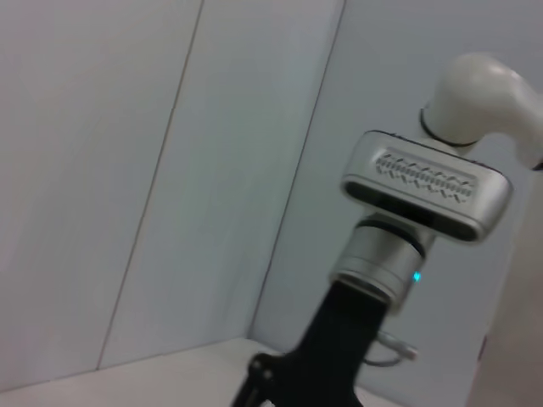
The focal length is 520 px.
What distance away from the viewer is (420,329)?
2.737 feet

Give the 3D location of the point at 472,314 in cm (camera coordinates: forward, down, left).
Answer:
(80.8, 16.8, -32.0)

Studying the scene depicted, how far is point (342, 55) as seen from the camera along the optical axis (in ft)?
3.014

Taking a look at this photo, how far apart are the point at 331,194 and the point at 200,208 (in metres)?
0.280

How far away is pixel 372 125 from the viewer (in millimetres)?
887

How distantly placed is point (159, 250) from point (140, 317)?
0.091 meters

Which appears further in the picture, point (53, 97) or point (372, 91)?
point (372, 91)

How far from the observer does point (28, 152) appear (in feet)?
1.511

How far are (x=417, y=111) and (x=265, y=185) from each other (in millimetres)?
278

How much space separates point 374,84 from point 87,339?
23.94 inches

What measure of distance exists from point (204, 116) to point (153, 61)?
120mm

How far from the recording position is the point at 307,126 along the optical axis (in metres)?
0.928

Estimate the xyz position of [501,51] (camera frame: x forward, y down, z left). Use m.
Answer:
(0.811, -0.241, -0.365)

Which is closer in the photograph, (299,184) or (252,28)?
(252,28)

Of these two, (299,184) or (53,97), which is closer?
(53,97)

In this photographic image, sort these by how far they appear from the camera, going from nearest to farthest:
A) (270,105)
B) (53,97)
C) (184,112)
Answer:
1. (53,97)
2. (184,112)
3. (270,105)

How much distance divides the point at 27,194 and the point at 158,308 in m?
0.278

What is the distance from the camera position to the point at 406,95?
866 mm

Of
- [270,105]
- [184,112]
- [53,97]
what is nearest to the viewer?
[53,97]

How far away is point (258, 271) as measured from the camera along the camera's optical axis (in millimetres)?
920

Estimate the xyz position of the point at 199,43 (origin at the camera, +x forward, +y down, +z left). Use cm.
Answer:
(61.8, -19.3, 7.8)

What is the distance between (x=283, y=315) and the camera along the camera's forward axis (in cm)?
92.7

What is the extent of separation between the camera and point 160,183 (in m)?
0.626
